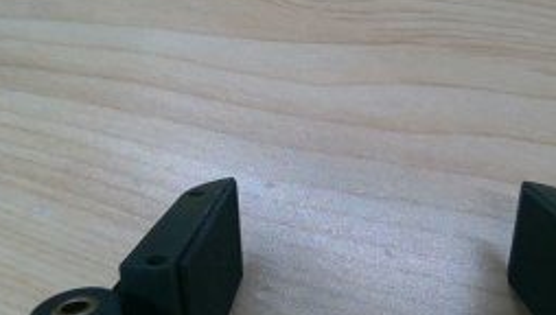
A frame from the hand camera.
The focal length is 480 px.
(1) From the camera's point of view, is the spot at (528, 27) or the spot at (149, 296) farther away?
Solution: The spot at (528, 27)
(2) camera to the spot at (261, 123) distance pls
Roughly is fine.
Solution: 5in
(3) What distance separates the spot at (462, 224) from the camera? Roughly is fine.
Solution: 4in
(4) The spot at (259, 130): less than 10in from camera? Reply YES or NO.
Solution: YES
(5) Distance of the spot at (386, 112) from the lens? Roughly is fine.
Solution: 5in
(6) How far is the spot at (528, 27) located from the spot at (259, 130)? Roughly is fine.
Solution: 4in
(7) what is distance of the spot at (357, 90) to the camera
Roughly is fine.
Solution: 5in
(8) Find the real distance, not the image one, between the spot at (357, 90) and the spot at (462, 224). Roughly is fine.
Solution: 2in
